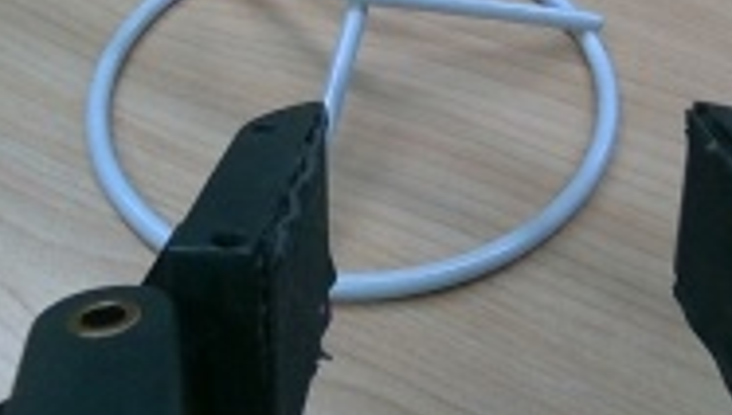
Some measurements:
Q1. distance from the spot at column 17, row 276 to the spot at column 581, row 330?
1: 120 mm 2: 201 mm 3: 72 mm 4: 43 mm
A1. 1

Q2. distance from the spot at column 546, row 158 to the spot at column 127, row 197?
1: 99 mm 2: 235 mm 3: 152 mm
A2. 1

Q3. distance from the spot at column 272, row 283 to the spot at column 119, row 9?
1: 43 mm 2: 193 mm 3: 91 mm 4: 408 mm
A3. 2

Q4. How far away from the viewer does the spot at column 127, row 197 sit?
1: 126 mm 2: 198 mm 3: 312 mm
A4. 2

